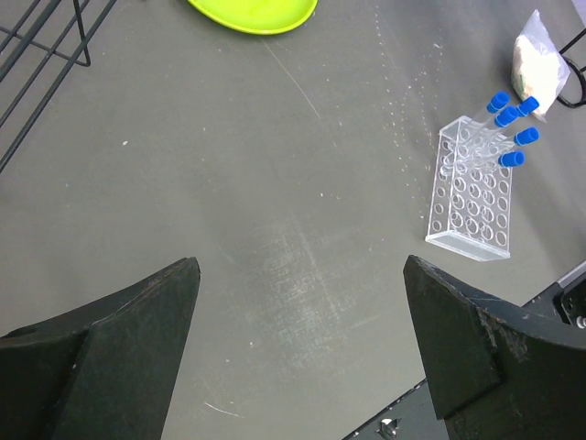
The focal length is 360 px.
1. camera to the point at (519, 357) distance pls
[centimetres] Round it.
7 cm.
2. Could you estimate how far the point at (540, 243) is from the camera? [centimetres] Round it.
42 cm.
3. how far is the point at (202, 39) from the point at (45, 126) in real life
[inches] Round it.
6 in.
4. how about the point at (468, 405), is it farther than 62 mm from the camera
Yes.
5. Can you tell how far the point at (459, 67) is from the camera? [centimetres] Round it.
43 cm.
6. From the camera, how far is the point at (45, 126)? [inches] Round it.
10 in.
